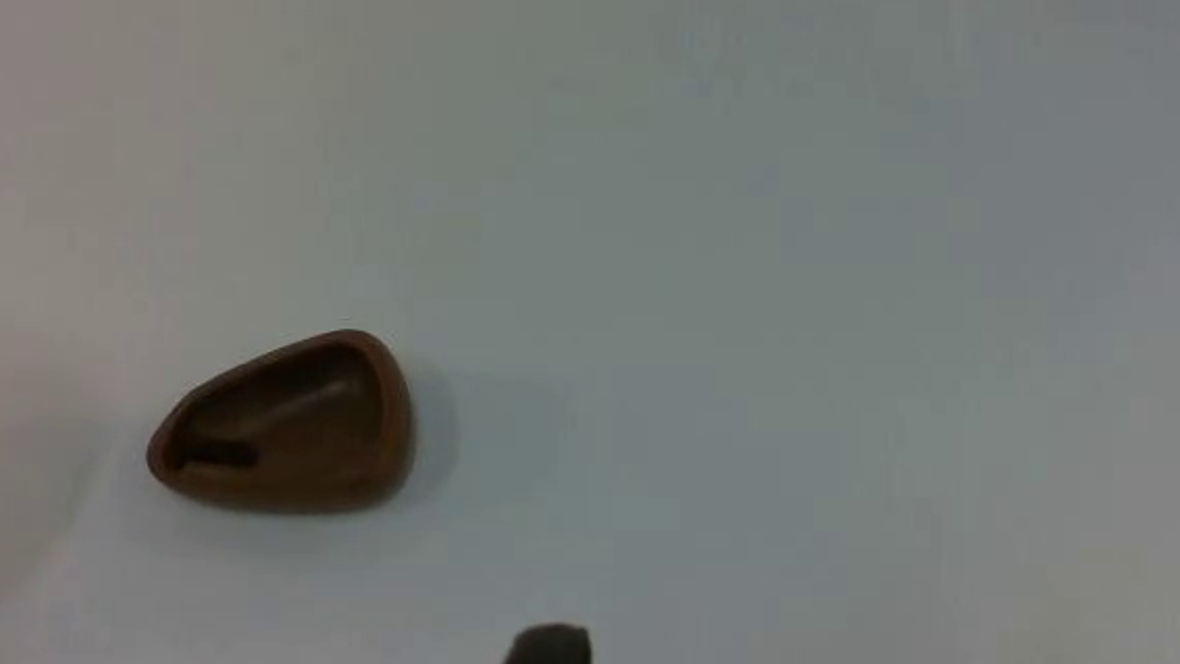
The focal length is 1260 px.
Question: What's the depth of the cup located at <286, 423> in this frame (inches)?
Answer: That's 18.9 inches.

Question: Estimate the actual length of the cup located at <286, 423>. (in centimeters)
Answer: I make the cup located at <286, 423> about 9.2 centimeters.

